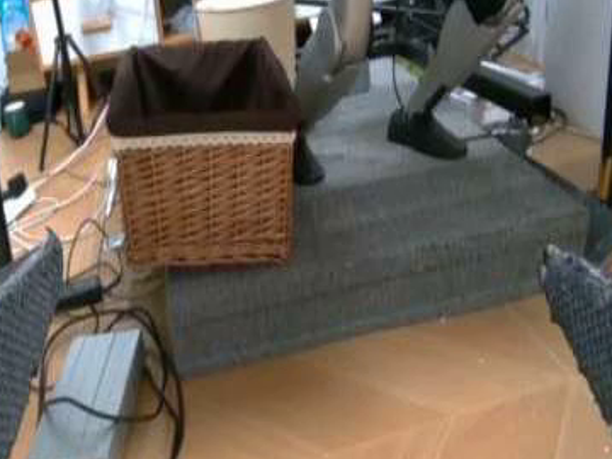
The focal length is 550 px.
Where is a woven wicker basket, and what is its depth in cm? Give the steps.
Pixel: (206, 198)
Endpoints: (123, 198), (291, 198)
Span in the image = 291 − 123 = 168 px
Real span ≈ 28.8 cm
Depth = focal length × real span / span in the image = 550 × 28.8 / 168 = 94.3 cm
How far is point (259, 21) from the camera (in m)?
1.294
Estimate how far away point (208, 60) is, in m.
1.257
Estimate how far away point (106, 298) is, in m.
1.212
